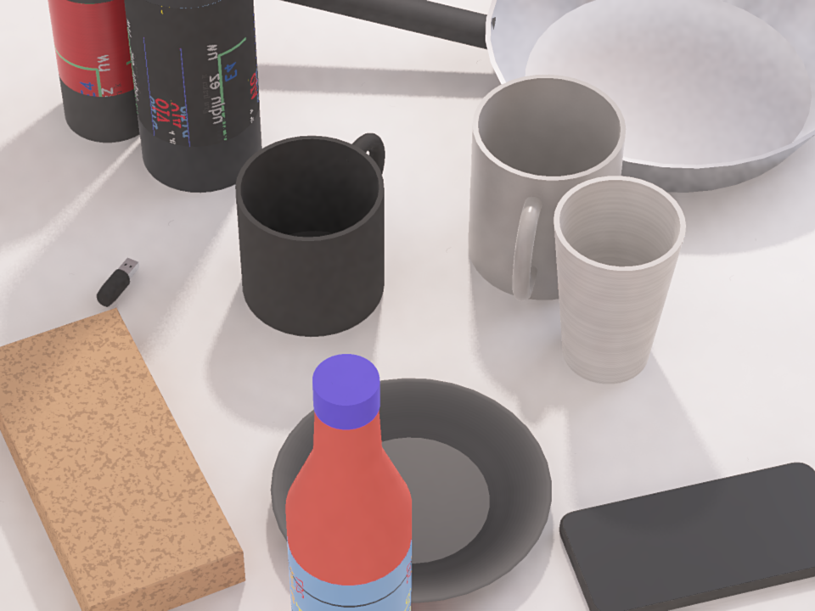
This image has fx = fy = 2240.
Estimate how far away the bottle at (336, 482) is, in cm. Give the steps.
Real size ≈ 5.2 cm
Edges: (293, 482), (404, 482)
Apparent size = 404 − 293 = 111 px
Depth = focal length × real size / apparent size = 2240 × 5.2 / 111 = 104.9 cm
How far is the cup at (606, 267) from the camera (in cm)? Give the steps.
Real size ≈ 12.1 cm
Edges: (575, 373), (633, 178)
Apparent size = √((633 − 575)² + (373 − 178)²) = 203 px
Depth = focal length × real size / apparent size = 2240 × 12.1 / 203 = 133.5 cm
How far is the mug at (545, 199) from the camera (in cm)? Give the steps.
Real size ≈ 13.3 cm
Edges: (542, 299), (551, 75)
Apparent size = √((551 − 542)² + (299 − 75)²) = 224 px
Depth = focal length × real size / apparent size = 2240 × 13.3 / 224 = 133.0 cm
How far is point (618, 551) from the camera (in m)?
1.21
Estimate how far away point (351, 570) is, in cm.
105.2
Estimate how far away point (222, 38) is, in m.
1.31
